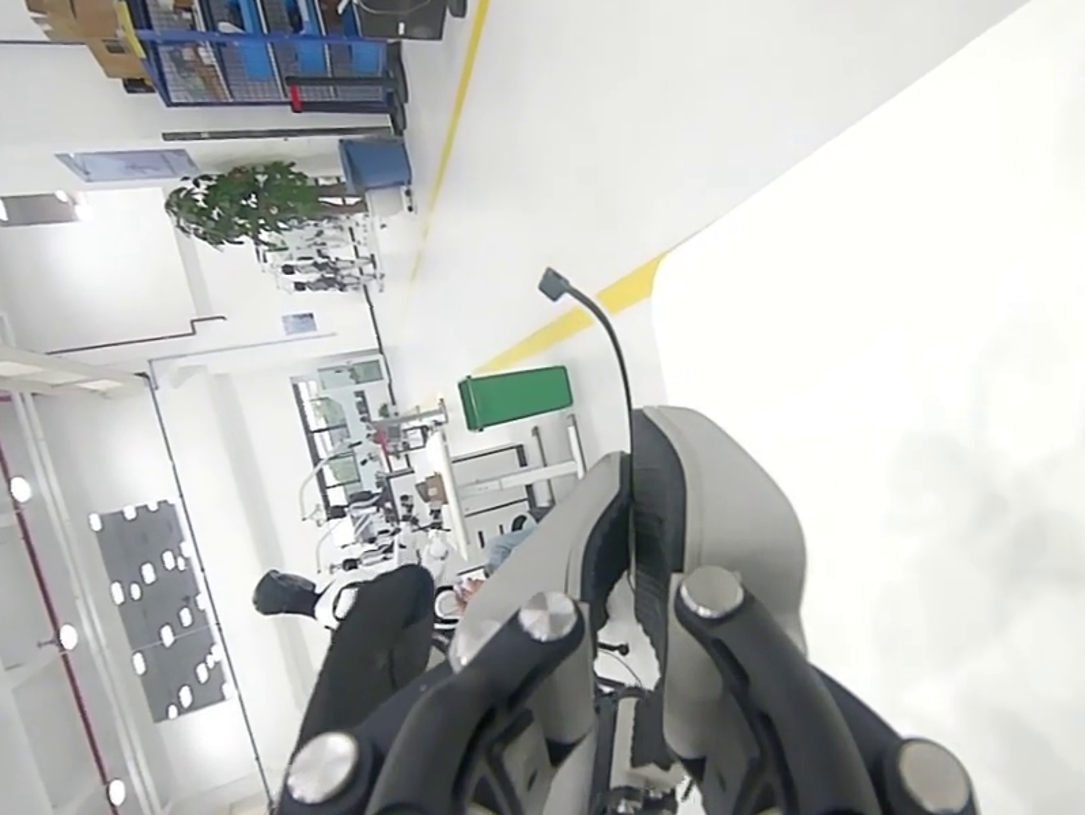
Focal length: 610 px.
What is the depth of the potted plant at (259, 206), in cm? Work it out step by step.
True size ≈ 123.2 cm
Opposite edges: (176, 226), (339, 189)
Size in pixels = sqrt((339 - 176)^2 + (226 - 189)^2) = 167 px
Distance from the camera = focal length * true size / size in pixels = 610 * 123.2 / 167 = 450.0 cm
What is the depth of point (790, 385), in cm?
35.8
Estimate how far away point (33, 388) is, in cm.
542.7
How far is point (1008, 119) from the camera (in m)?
0.21
